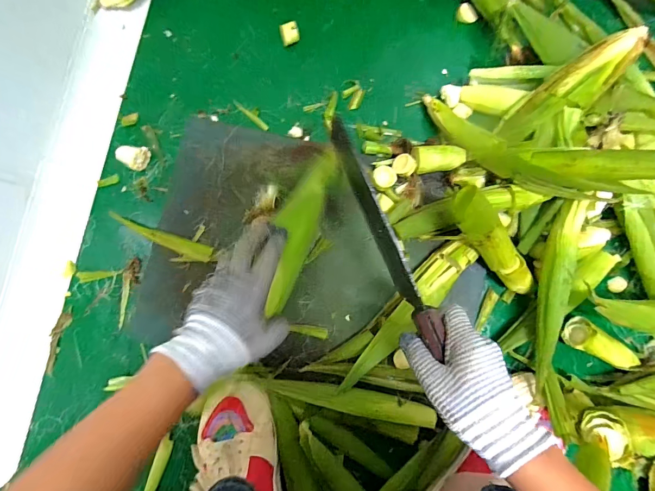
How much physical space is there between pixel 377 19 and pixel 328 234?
31.6 centimetres

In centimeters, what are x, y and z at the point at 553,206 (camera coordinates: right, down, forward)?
(27.3, -4.7, 41.1)

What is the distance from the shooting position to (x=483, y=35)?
48.1 cm

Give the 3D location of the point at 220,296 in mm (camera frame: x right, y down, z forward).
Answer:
(-101, 48, 318)

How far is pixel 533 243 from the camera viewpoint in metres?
0.436

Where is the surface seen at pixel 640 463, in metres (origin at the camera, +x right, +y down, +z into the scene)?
(0.392, 0.273, 0.425)

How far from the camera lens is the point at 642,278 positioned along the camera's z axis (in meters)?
0.431

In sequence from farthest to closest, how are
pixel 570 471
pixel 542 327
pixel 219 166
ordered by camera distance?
pixel 219 166, pixel 542 327, pixel 570 471

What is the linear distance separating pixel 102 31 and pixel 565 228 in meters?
0.651

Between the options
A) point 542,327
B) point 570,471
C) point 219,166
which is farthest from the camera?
point 219,166

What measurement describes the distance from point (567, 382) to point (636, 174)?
25.1 centimetres

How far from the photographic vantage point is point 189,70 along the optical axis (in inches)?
19.10

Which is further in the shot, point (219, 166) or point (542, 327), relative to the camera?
point (219, 166)

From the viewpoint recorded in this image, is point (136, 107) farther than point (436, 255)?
Yes

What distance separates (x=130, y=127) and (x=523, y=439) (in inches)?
22.90

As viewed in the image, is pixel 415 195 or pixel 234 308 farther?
pixel 415 195

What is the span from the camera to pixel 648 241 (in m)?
0.413

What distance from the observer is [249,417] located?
40.9 cm

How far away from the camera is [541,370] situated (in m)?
0.398

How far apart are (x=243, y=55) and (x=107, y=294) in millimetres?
387

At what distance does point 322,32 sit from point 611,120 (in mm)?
378

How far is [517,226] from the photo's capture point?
17.38 inches

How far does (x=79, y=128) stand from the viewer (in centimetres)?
45.4
